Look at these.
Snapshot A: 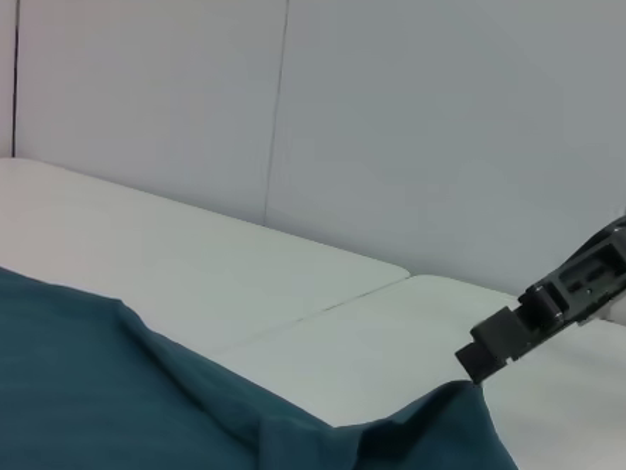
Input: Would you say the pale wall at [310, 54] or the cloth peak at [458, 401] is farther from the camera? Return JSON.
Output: {"estimate": "pale wall"}
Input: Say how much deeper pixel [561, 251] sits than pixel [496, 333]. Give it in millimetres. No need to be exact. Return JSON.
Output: {"estimate_mm": 353}
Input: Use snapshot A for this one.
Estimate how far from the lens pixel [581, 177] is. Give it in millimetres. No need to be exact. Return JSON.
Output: {"estimate_mm": 790}
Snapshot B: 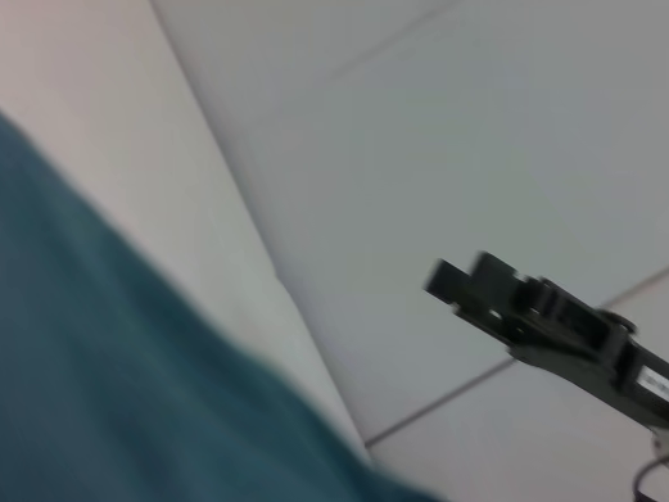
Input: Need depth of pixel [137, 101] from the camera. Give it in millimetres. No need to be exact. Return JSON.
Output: {"estimate_mm": 634}
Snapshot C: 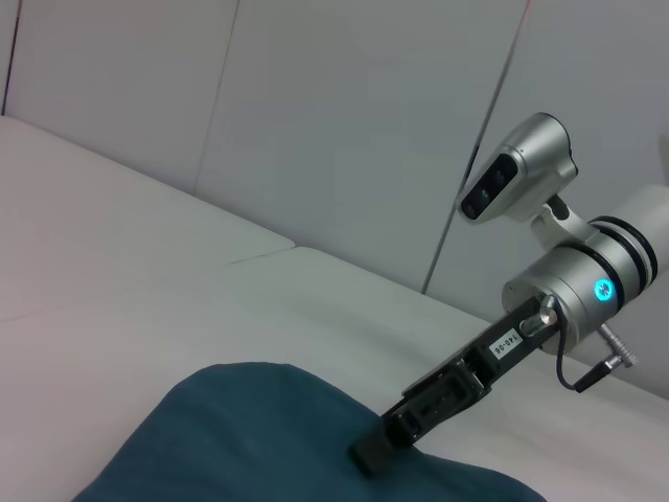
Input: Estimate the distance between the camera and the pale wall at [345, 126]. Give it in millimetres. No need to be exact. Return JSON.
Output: {"estimate_mm": 866}
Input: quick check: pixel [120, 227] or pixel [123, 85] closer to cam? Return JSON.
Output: {"estimate": "pixel [120, 227]"}
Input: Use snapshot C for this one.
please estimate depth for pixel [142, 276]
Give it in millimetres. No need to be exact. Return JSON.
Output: {"estimate_mm": 612}
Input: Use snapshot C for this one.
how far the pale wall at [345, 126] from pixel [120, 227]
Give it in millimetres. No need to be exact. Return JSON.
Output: {"estimate_mm": 328}
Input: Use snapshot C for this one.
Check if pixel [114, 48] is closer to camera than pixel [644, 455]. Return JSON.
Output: {"estimate": false}
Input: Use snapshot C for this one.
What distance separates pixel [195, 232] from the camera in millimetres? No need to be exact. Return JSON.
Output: {"estimate_mm": 793}
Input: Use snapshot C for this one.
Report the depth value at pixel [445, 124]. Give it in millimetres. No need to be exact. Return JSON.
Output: {"estimate_mm": 816}
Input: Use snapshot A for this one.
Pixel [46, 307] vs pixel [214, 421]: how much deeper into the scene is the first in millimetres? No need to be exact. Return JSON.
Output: {"estimate_mm": 134}
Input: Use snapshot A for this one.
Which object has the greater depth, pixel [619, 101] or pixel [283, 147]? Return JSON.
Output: {"estimate": "pixel [283, 147]"}
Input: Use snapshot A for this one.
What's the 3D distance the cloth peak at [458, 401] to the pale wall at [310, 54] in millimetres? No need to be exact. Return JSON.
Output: {"estimate_mm": 535}
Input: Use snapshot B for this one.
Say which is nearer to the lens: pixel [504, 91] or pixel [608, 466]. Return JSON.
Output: {"estimate": "pixel [608, 466]"}
